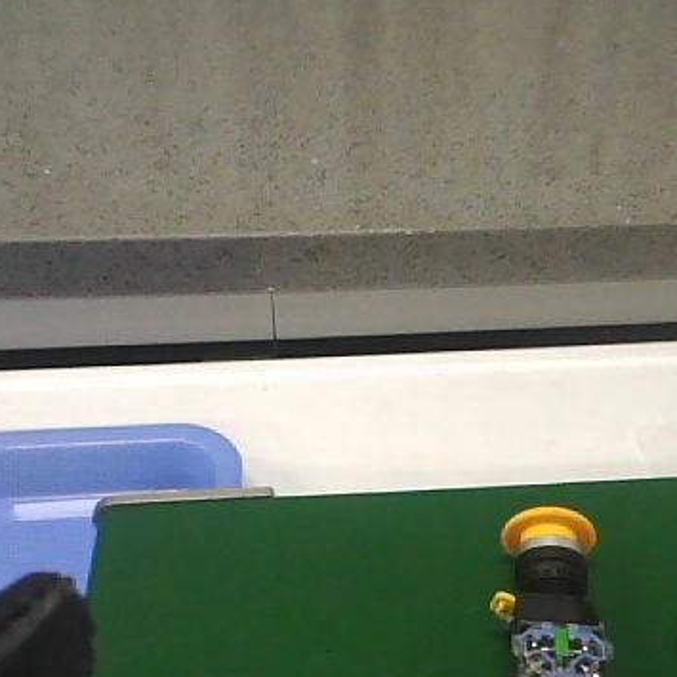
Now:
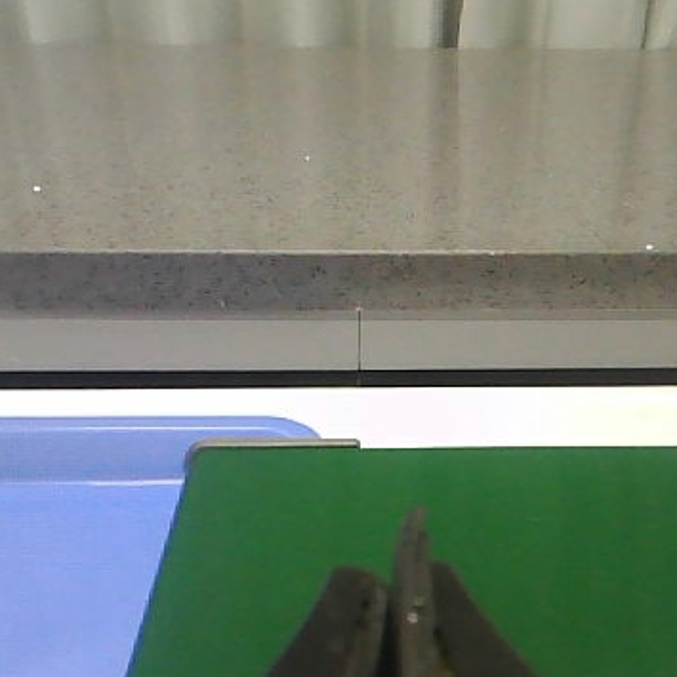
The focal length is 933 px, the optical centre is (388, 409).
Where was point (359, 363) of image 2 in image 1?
[274, 333]
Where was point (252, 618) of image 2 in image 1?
out of view
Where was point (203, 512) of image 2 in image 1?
[115, 589]
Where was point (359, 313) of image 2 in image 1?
[270, 293]
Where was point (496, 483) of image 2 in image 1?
[411, 535]
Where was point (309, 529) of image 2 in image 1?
[225, 605]
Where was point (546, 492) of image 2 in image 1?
[460, 545]
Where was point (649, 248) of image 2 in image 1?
[571, 222]
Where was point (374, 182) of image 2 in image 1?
[282, 122]
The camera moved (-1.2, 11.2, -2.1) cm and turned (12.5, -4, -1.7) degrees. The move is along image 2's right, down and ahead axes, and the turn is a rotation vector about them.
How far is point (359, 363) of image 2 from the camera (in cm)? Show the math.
Match in image 1: (274, 333)
Lens distortion: small
Without the rotation = (274, 333) rotated by (-12.5, 4, 1.7) degrees = (339, 535)
Parallax in y = 535 - 363 = 172 px
Pixels from centre = 535 - 409 = 126 px
Depth = (focal length · move down - pixels from centre · move ahead) / parallax = (933 · 11.2 - 126 · (-2.1)) / 172 = (10449.6 - (-264.6)) / 172 = 10714.2 / 172 = 62.3 cm
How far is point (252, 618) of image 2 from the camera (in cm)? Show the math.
Match in image 1: out of view, so can't triangulate
Depth ≈ 34.0 cm
